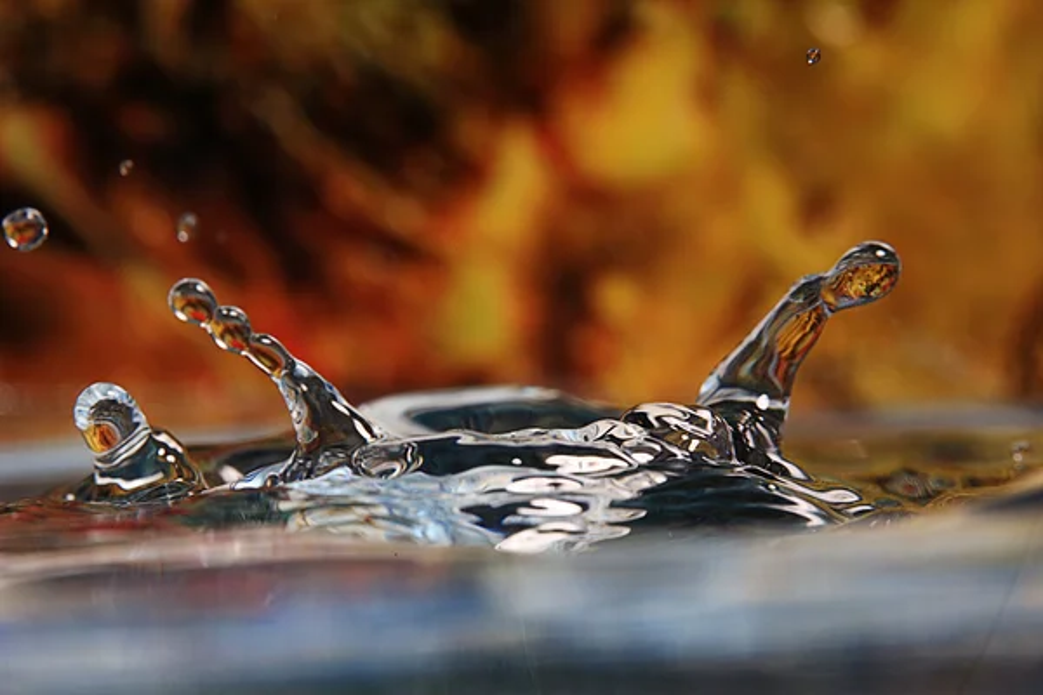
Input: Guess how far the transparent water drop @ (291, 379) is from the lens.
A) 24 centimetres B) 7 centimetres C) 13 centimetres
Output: C
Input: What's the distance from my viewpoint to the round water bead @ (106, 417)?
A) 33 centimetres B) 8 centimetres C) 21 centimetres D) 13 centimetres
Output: D
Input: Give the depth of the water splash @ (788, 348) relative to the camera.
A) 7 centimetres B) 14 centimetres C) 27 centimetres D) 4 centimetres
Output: B
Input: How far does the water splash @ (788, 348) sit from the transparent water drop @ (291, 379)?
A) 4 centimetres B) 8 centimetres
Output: A
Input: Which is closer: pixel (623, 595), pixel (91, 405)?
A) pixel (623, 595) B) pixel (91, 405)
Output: A
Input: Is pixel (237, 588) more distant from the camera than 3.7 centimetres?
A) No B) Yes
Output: B
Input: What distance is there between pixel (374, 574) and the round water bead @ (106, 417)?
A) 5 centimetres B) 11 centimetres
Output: A
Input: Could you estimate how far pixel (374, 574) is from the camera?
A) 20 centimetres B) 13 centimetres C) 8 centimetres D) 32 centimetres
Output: C
